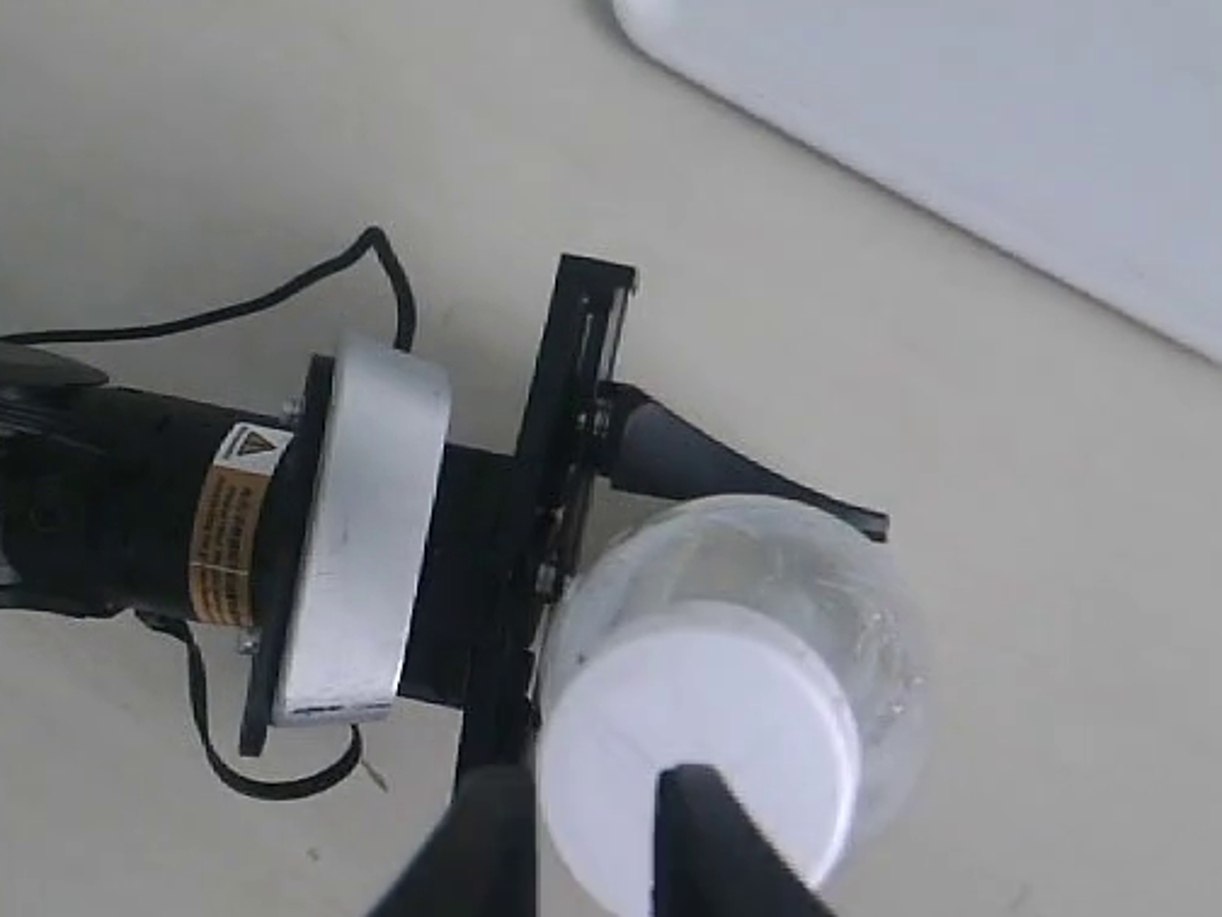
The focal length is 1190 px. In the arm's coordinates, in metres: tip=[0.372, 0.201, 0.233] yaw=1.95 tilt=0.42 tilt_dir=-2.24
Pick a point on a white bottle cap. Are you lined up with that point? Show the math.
White bottle cap: pixel (716, 685)
Spot straight below the gripper: (651, 787)
Gap right in the image ≈ 0.009 m
Gap up in the image ≈ 0.014 m
Image right, in the arm's axes = (cos(yaw), sin(yaw)) = (cos(1.95), sin(1.95)) = (-0.370, 0.929)
Image up, in the arm's axes = (-sin(yaw), cos(yaw)) = (-0.929, -0.370)
Move = gap right · image right + gap up · image up = 0.009 · (-0.370, 0.929) + 0.014 · (-0.929, -0.370) = (-0.016, 0.003) m
Target = tip + move = (0.372, 0.201) + (-0.016, 0.003) = (0.356, 0.204) m
Length of the move = √((-0.016)² + 0.003²) = 0.016 m
Lined up (within 0.02 m)? 0.016 < 0.02, so yes
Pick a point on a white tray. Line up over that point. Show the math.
White tray: pixel (1157, 144)
Spot straight below the gripper: (651, 787)
Gap right in the image ≈ 0.115 m
Gap up in the image ≈ 0.151 m
Image right, in the arm's axes = (cos(yaw), sin(yaw)) = (cos(1.95), sin(1.95)) = (-0.370, 0.929)
Image up, in the arm's axes = (-sin(yaw), cos(yaw)) = (-0.929, -0.370)
Move = gap right · image right + gap up · image up = 0.115 · (-0.370, 0.929) + 0.151 · (-0.929, -0.370) = (-0.183, 0.051) m
Target = tip + move = (0.372, 0.201) + (-0.183, 0.051) = (0.189, 0.252) m
Length of the move = √((-0.183)² + 0.051²) = 0.190 m
Already lined up (within 0.02 m)? 0.190 ≥ 0.02, so no
